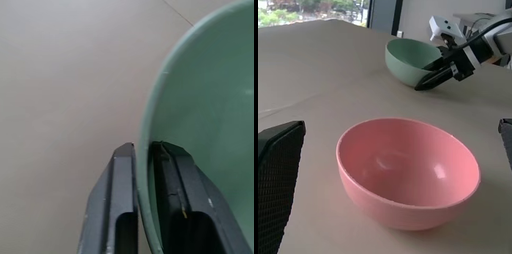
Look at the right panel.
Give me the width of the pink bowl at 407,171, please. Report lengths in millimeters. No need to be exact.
About 128 millimeters.
